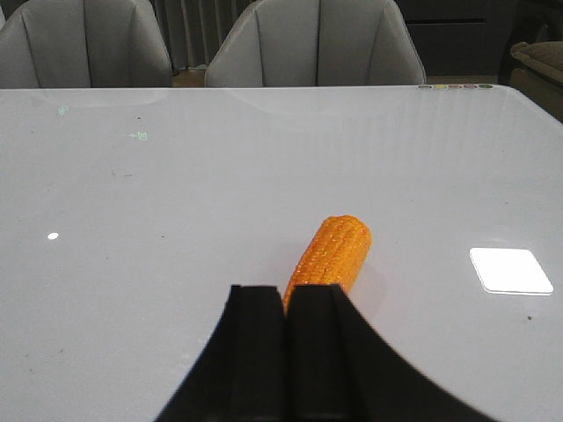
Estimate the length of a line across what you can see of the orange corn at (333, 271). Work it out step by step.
True size ≈ 4.6 cm
Edge pixels: (302, 256), (355, 282)
Apparent size = sqrt((355 - 302)^2 + (282 - 256)^2) = 59 px
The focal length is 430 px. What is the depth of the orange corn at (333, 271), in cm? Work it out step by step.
Depth = focal length * true size / apparent size = 430 * 4.6 / 59 = 33.5 cm
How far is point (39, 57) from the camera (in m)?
1.136
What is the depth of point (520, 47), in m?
1.551
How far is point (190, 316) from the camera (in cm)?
34.0
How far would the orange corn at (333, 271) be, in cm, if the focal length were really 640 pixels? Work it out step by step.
Depth = focal length * true size / apparent size = 640 * 4.6 / 59 = 49.9 cm
